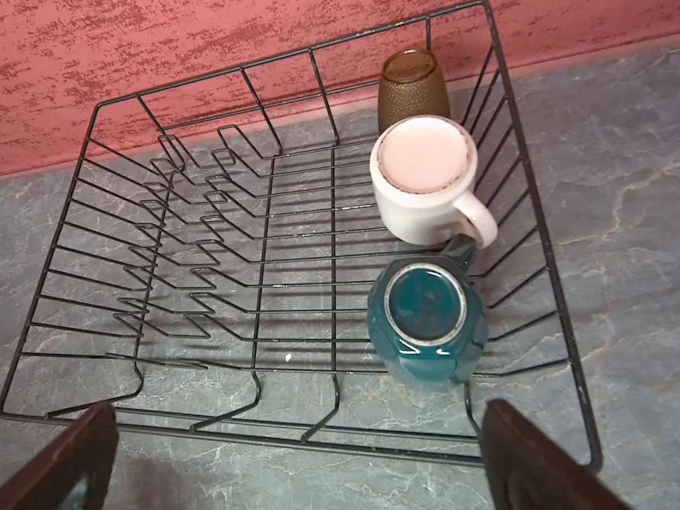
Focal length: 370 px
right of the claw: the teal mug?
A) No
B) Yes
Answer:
B
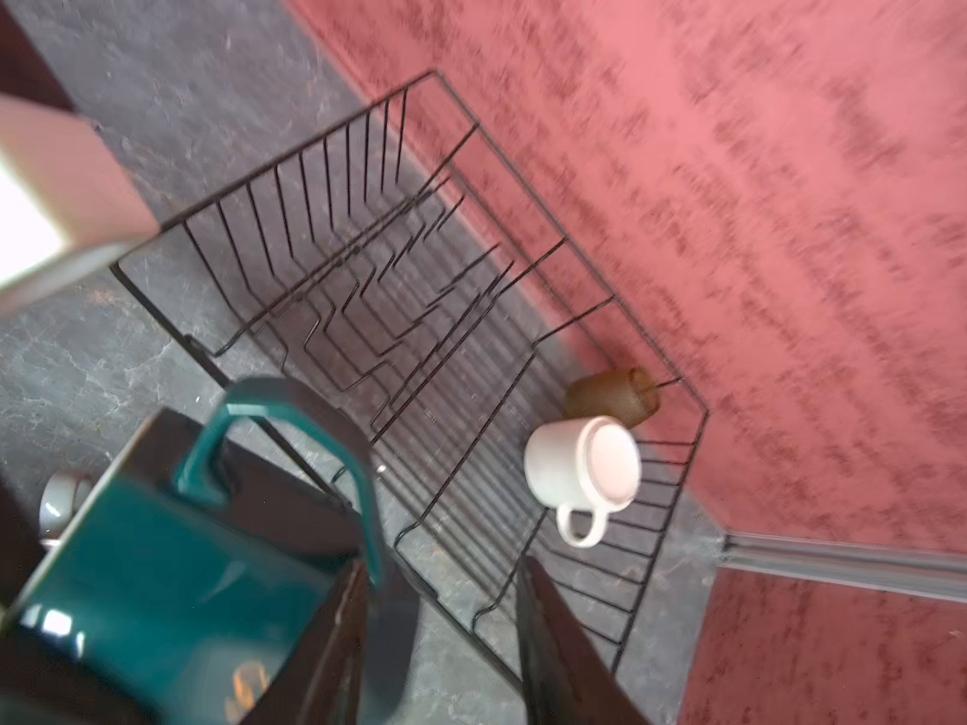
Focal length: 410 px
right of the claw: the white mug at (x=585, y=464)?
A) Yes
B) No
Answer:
A
